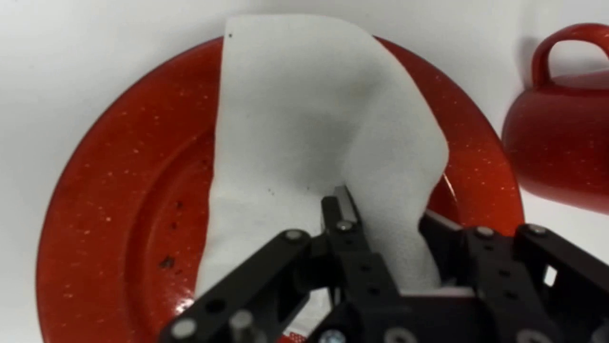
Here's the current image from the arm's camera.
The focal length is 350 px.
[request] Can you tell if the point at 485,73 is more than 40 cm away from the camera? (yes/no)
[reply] no
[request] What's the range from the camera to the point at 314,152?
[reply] It's roughly 16.8 cm from the lens.
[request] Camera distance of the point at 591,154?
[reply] Somewhere near 16.7 cm.
